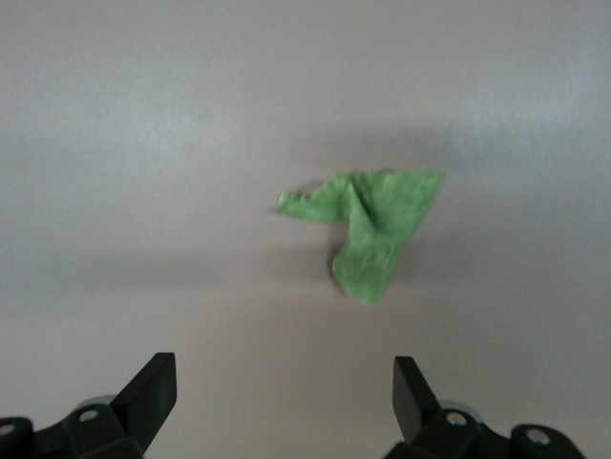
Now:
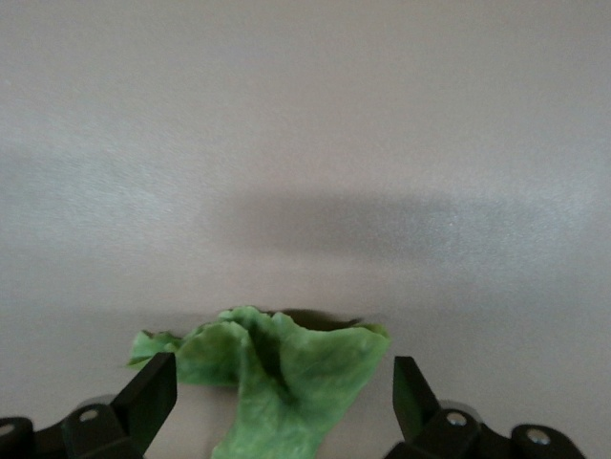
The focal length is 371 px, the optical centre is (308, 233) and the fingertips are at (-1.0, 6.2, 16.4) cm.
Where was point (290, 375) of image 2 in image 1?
[379, 206]
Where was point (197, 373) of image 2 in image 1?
[320, 214]
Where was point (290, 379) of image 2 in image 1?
[379, 208]
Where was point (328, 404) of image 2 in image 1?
[403, 223]
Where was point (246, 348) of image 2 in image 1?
[350, 193]
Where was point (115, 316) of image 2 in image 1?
[266, 183]
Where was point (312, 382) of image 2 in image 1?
[393, 209]
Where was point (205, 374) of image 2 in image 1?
[325, 214]
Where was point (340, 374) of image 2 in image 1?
[410, 202]
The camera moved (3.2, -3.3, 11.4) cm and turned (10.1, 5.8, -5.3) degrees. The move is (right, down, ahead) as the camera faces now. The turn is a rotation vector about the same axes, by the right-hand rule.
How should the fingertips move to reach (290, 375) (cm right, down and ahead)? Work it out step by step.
Match in image 1: (379, 206)
Lens distortion: small
With the camera's turn undone = (379, 206) rotated by (-10.1, -5.8, 5.3) degrees = (340, 276)
Disparity in y = 276 - 375 = -99 px
Pixels from centre = 276 - 233 = 43 px
Depth = (focal length * move down - pixels from centre * move ahead) / disparity = (371 * (-3.3) - 43 * 11.4) / (-99) = (-1224.3 - 490.2) / (-99) = -1714.5 / (-99) = 17.3 cm
Right of the camera = (x - centre x) * depth / focal length = (290 - 308) * 17.3 / 371 = -0.8 cm
Down from the camera = (y - centre y) * depth / focal length = (375 - 233) * 17.3 / 371 = 6.6 cm
From the fingertips = (right, down, depth) - fingertips = (-0.8, 6.6, 17.3) - (-1.0, 6.2, 16.4) = (0.2, 0.4, 0.9) cm
Would closing now pinch that exact spot? maybe
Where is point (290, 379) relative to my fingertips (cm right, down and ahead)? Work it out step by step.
Match in image 1: (379, 208)
Lens distortion: small
With the camera's turn undone = (379, 208) rotated by (-10.1, -5.8, 5.3) degrees = (340, 278)
Disparity in y = 278 - 379 = -101 px
Pixels from centre = 278 - 233 = 45 px
Depth = (focal length * move down - pixels from centre * move ahead) / disparity = (371 * (-3.3) - 45 * 11.4) / (-101) = (-1224.3 - 513) / (-101) = -1737.3 / (-101) = 17.2 cm
Right of the camera = (x - centre x) * depth / focal length = (290 - 308) * 17.2 / 371 = -0.8 cm
Down from the camera = (y - centre y) * depth / focal length = (379 - 233) * 17.2 / 371 = 6.8 cm
From the fingertips = (right, down, depth) - fingertips = (-0.8, 6.8, 17.2) - (-1.0, 6.2, 16.4) = (0.2, 0.6, 0.8) cm
Would closing now pinch that exact spot? maybe
